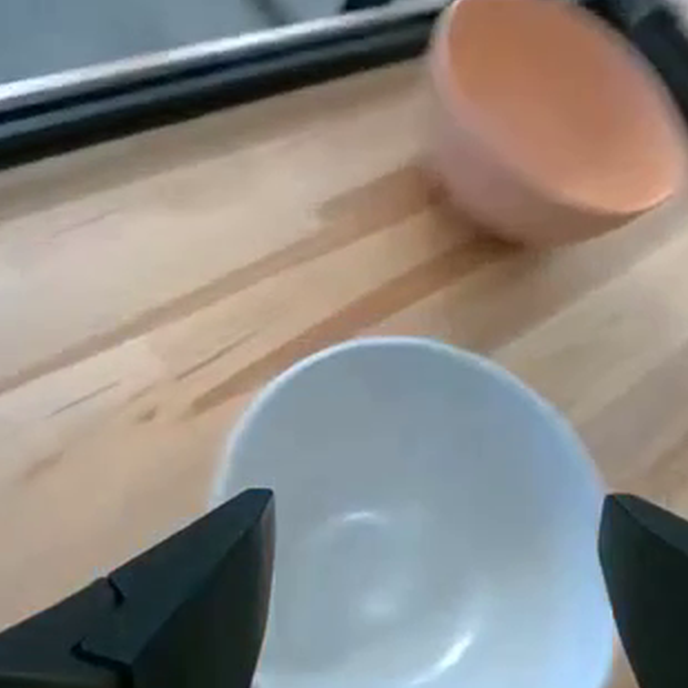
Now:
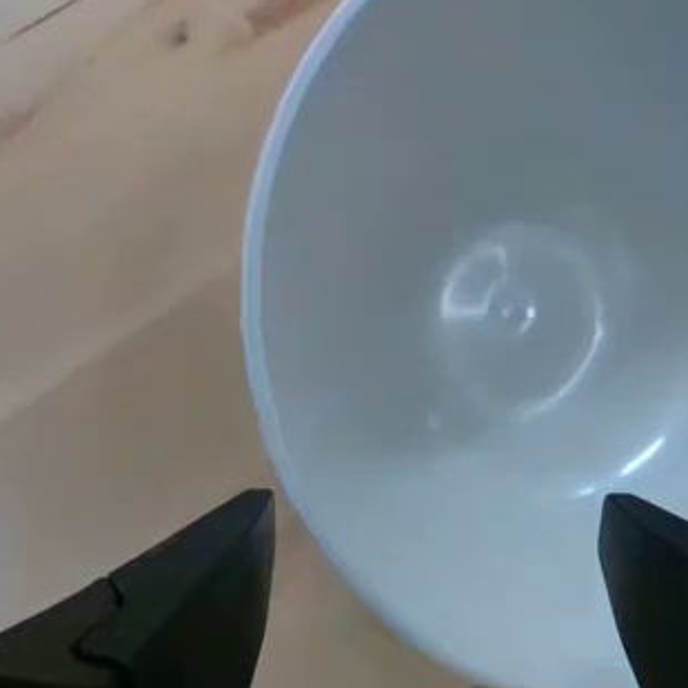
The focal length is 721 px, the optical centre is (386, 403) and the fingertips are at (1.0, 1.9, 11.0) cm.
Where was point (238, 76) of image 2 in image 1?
[183, 437]
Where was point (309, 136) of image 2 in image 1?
[243, 459]
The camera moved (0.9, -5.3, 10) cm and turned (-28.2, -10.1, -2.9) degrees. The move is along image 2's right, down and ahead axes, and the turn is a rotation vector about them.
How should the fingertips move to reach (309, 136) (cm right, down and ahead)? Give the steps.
Match in image 1: (243, 459)
Lens distortion: small
Without the rotation = (243, 459) rotated by (28.2, 10.1, 2.9) degrees = (374, 83)
Parallax in x = 374 − 309 = 65 px
Pixels from centre = 374 − 386 = -12 px
Depth = (focal length × move right − pixels from centre × move ahead) / parallax = (721 × 0.9 − (-12) × 10) / 65 = (648.9 − (-120)) / 65 = 768.9 / 65 = 11.8 cm
Right of the camera = (x − centre x) × depth / focal length = (309 − 386) × 11.8 / 721 = -1.3 cm
Down from the camera = (y − centre y) × depth / focal length = (136 − 403) × 11.8 / 721 = -4.4 cm
From the fingertips = (right, down, depth) − fingertips = (-1.3, -4.4, 11.8) − (1.0, 1.9, 11.0) = (-2.3, -6.3, 0.8) cm
Would the fingertips close on that exact spot? no
